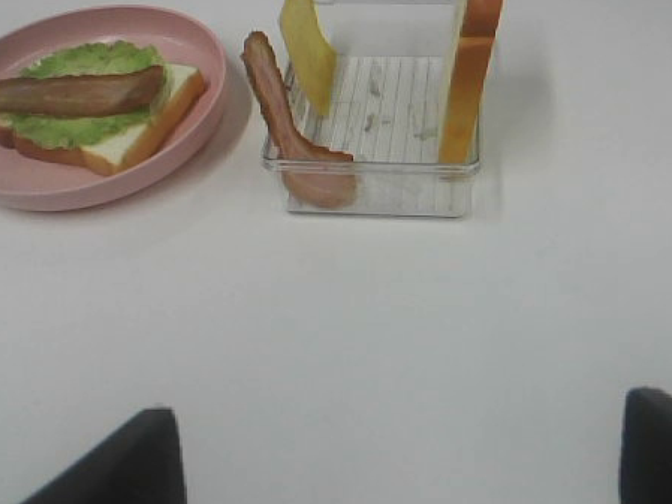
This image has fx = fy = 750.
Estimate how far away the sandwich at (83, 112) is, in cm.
52.0
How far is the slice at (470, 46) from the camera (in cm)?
41.4
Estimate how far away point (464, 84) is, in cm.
43.9
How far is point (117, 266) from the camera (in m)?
0.462
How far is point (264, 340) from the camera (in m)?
0.423
